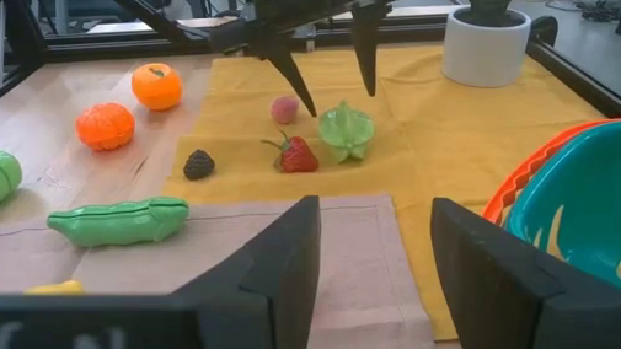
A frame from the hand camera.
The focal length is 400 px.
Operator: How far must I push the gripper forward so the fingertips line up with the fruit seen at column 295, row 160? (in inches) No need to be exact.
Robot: Around 9 inches
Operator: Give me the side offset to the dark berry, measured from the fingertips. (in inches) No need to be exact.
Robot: Left by 5 inches
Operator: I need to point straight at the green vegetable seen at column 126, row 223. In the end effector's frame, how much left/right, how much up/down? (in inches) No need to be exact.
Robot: Left by 6 inches, down by 3 inches
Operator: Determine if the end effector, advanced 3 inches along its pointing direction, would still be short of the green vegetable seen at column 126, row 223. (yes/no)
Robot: Yes
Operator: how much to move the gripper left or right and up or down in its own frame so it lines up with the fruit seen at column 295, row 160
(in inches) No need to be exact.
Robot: Left by 2 inches, down by 3 inches
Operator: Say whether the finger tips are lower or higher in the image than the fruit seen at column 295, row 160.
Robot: Lower
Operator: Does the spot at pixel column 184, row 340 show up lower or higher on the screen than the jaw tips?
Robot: Lower
